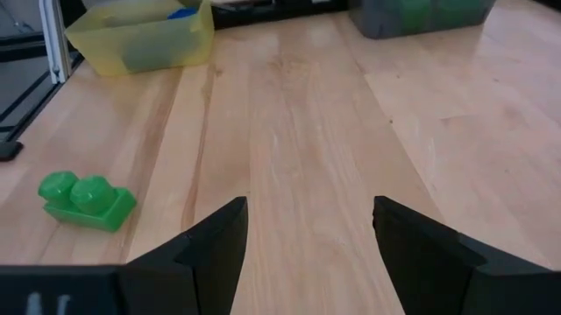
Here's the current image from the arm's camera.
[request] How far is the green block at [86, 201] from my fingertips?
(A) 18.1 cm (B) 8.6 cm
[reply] A
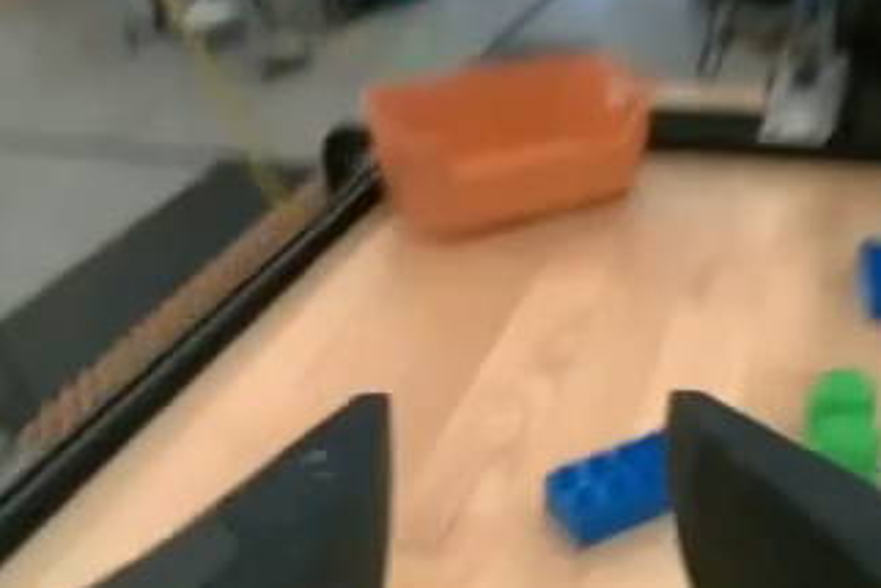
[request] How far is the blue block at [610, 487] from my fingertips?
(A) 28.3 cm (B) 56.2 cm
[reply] A
